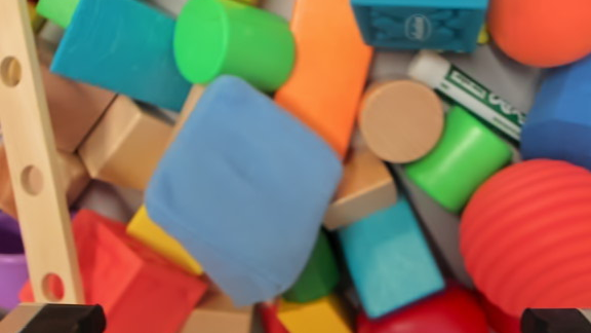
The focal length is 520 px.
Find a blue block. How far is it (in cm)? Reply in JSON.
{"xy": [115, 48], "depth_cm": 24.6}
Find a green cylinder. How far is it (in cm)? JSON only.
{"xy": [224, 36], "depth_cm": 23.6}
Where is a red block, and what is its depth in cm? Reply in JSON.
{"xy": [147, 296], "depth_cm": 25.3}
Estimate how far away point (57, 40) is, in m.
0.268
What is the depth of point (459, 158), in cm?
27.1
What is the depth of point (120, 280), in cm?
24.1
